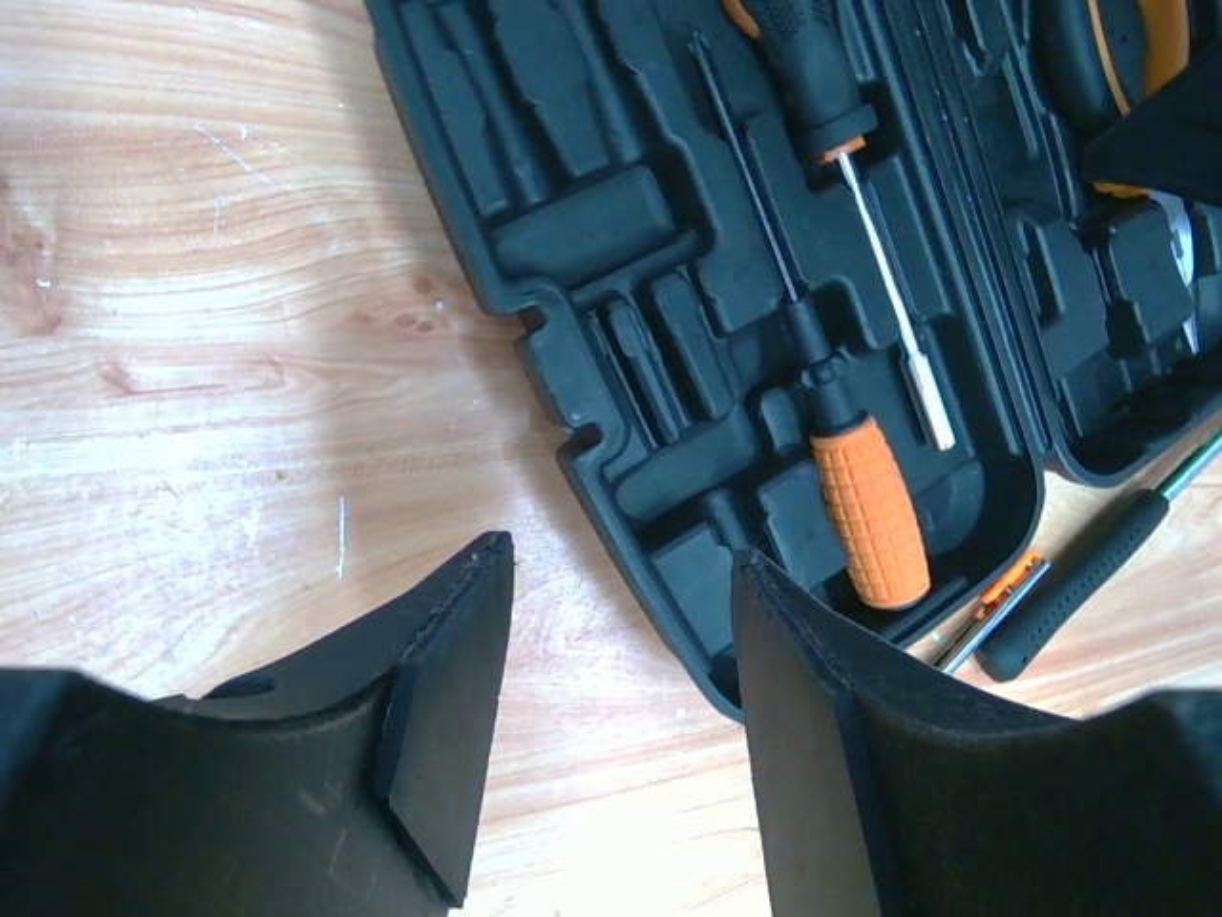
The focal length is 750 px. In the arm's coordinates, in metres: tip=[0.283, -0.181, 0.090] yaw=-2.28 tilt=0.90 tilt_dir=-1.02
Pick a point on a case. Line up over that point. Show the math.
Case: pixel (592, 199)
Spot straight below the gripper: (527, 516)
Offset right in the picture: about 0.010 m
Offset up in the picture: about 0.088 m
Picture right, in the arm's axes = (cos(yaw), sin(yaw)) = (cos(-2.28), sin(-2.28)) = (-0.651, -0.759)
Picture up, in the arm's axes = (-sin(yaw), cos(yaw)) = (0.759, -0.651)
Move = offset right * picture right + offset up * picture up = 0.010 * (-0.651, -0.759) + 0.088 * (0.759, -0.651) = (0.060, -0.065) m
Target = tip + move = (0.283, -0.181) + (0.060, -0.065) = (0.343, -0.246) m
Distance to move = sqrt(0.060^2 + (-0.065)^2) = 0.088 m
Lined up before moving (within 0.02 m)? 0.088 >= 0.02, so no
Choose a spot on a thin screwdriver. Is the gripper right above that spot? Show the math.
Thin screwdriver: pixel (795, 33)
Spot straight below the gripper: (527, 516)
Offset right in the picture: about 0.066 m
Offset up in the picture: about 0.140 m
Picture right, in the arm's axes = (cos(yaw), sin(yaw)) = (cos(-2.28), sin(-2.28)) = (-0.651, -0.759)
Picture up, in the arm's axes = (-sin(yaw), cos(yaw)) = (0.759, -0.651)
Move = offset right * picture right + offset up * picture up = 0.066 * (-0.651, -0.759) + 0.140 * (0.759, -0.651) = (0.063, -0.141) m
Target = tip + move = (0.283, -0.181) + (0.063, -0.141) = (0.346, -0.322) m
Distance to move = sqrt(0.063^2 + (-0.141)^2) = 0.154 m
Lined up (within 0.02 m)? 0.154 >= 0.02, so no
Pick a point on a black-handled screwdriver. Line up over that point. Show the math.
Black-handled screwdriver: pixel (1104, 549)
Spot straight below the gripper: (527, 516)
Offset right in the picture: about 0.234 m
Offset up in the picture: about -0.015 m
Picture right, in the arm's axes = (cos(yaw), sin(yaw)) = (cos(-2.28), sin(-2.28)) = (-0.651, -0.759)
Picture up, in the arm's axes = (-sin(yaw), cos(yaw)) = (0.759, -0.651)
Move = offset right * picture right + offset up * picture up = 0.234 * (-0.651, -0.759) + (-0.015) * (0.759, -0.651) = (-0.164, -0.168) m
Target = tip + move = (0.283, -0.181) + (-0.164, -0.168) = (0.119, -0.349) m
Distance to move = sqrt((-0.164)^2 + (-0.168)^2) = 0.235 m
Lined up before moving (within 0.02 m)? 0.235 >= 0.02, so no
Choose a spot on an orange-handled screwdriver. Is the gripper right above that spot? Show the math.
Orange-handled screwdriver: pixel (867, 497)
Spot straight below the gripper: (527, 516)
Offset right in the picture: about 0.098 m
Offset up in the picture: about 0.008 m
Picture right, in the arm's axes = (cos(yaw), sin(yaw)) = (cos(-2.28), sin(-2.28)) = (-0.651, -0.759)
Picture up, in the arm's axes = (-sin(yaw), cos(yaw)) = (0.759, -0.651)
Move = offset right * picture right + offset up * picture up = 0.098 * (-0.651, -0.759) + 0.008 * (0.759, -0.651) = (-0.058, -0.080) m
Target = tip + move = (0.283, -0.181) + (-0.058, -0.080) = (0.225, -0.261) m
Distance to move = sqrt((-0.058)^2 + (-0.080)^2) = 0.099 m
Lined up (within 0.02 m)? 0.099 >= 0.02, so no
